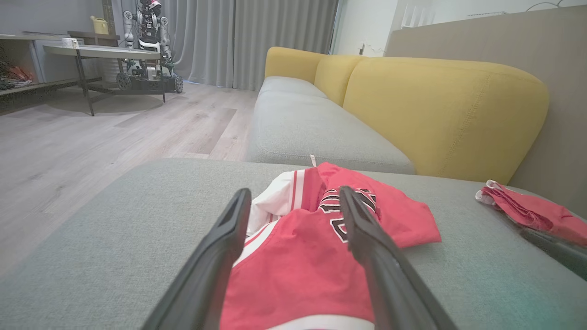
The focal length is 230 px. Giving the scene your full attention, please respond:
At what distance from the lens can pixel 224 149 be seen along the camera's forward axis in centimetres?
138.4

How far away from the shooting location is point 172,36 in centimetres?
311.9

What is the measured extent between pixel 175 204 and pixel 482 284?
16.50 inches

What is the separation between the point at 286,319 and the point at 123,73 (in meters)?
2.862

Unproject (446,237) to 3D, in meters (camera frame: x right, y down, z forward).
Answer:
(0.232, 0.116, 0.326)

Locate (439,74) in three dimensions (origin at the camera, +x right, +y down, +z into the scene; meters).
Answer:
(0.507, -0.291, 0.747)

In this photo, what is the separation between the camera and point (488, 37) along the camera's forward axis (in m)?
0.843

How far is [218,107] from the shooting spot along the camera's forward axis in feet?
7.439

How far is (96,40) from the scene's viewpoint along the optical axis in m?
2.053

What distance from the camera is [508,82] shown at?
0.577m

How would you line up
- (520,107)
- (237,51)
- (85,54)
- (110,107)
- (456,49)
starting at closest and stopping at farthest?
(520,107)
(456,49)
(85,54)
(110,107)
(237,51)

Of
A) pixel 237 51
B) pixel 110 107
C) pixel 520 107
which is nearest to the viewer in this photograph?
pixel 520 107

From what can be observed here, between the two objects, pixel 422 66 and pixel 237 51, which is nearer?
pixel 422 66

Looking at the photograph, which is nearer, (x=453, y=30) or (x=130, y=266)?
(x=130, y=266)

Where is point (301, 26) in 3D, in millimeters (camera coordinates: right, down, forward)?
(147, -1897, 3178)

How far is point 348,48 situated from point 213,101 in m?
1.603

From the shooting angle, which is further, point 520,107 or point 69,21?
point 69,21

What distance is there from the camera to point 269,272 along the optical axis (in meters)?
0.207

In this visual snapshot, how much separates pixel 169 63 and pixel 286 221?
2884 mm

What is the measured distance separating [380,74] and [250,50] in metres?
2.651

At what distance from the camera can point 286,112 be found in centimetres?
96.6

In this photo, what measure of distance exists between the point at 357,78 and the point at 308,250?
1.400 meters

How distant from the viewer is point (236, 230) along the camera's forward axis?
0.077 metres
